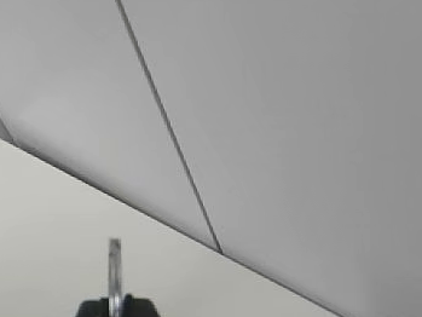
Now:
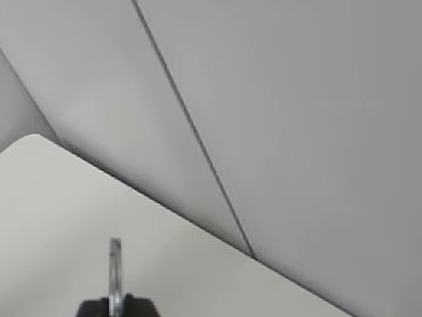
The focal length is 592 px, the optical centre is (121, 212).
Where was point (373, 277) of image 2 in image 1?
[344, 270]
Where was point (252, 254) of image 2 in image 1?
[218, 249]
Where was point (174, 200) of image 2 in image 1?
[141, 200]
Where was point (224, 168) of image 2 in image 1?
[199, 170]
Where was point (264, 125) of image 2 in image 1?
[246, 129]
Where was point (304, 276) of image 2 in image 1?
[273, 270]
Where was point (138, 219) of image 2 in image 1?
[106, 219]
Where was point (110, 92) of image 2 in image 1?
[80, 95]
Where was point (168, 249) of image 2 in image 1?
[139, 248]
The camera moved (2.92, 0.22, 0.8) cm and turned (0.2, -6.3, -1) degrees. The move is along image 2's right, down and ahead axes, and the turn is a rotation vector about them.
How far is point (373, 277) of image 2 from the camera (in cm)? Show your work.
Match in image 1: (344, 270)
Lens distortion: small
Corrected for the turn = (344, 270) rotated by (-0.2, 6.3, 1) degrees = (421, 280)
Parallax in x = 421 − 373 = 48 px
Pixels from centre = 421 − 121 = 300 px
Depth = (focal length × move right − pixels from centre × move ahead) ÷ parallax = (592 × 2.92 − 300 × 0.8) ÷ 48 = (1728.64 − 240) ÷ 48 = 1488.64 ÷ 48 = 31.0 cm
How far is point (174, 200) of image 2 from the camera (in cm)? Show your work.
Match in image 1: (141, 200)
Lens distortion: small
Corrected for the turn = (141, 200) rotated by (-0.2, 6.3, 1) degrees = (207, 203)
Parallax in x = 207 − 174 = 33 px
Pixels from centre = 207 − 121 = 86 px
Depth = (focal length × move right − pixels from centre × move ahead) ÷ parallax = (592 × 2.92 − 86 × 0.8) ÷ 33 = (1728.64 − 68.8) ÷ 33 = 1659.84 ÷ 33 = 50.3 cm
